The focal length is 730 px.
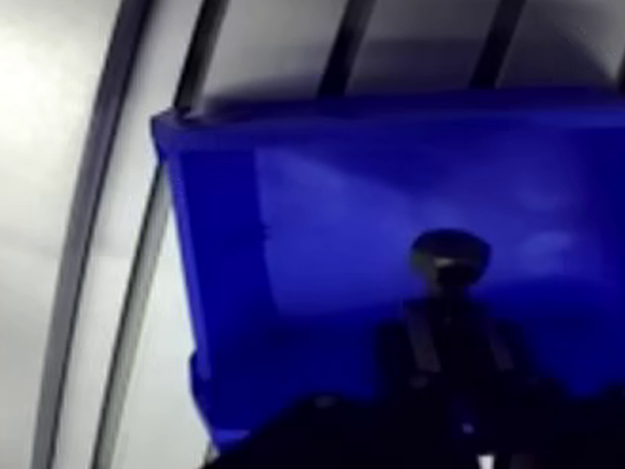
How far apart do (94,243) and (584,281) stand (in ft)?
0.634

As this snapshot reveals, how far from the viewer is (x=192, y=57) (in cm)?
26.1

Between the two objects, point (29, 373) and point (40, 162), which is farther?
point (29, 373)

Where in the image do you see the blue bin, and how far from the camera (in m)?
(291,215), 0.269 m

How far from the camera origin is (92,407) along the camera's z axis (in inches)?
12.08

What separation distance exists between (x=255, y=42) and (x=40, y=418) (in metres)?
0.184

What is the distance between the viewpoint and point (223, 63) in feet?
0.843

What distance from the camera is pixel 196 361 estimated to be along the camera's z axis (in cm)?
25.5

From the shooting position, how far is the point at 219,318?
0.840 feet

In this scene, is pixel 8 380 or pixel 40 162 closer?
pixel 40 162

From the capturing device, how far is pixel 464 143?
0.256 meters

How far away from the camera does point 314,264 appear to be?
0.900ft

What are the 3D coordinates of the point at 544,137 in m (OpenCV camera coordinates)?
(0.084, -0.035, 0.253)

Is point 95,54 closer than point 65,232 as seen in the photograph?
Yes

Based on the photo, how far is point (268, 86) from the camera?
258mm

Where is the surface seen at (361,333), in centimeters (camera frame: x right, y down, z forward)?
(1.9, 3.7, 27.5)

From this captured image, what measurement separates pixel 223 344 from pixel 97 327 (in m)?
0.069

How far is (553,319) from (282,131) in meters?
0.139
